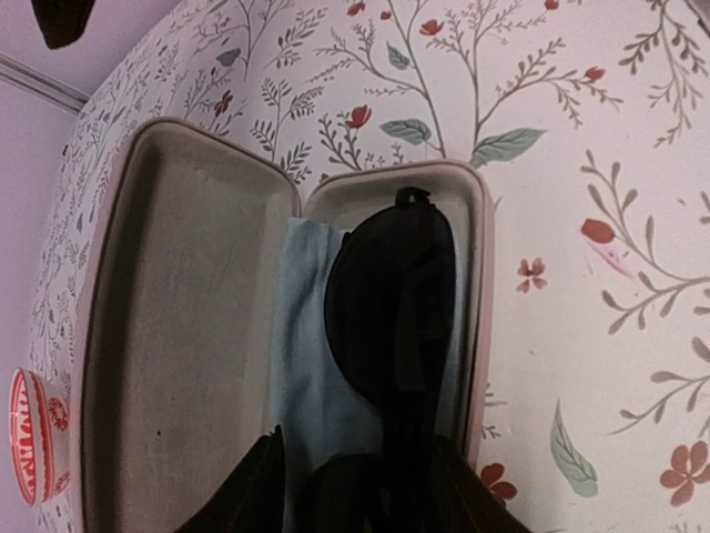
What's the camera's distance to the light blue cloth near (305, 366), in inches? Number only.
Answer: 4.8
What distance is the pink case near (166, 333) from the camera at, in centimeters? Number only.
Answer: 10.9
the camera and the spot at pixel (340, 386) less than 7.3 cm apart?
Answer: no
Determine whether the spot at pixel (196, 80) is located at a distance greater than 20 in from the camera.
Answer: no
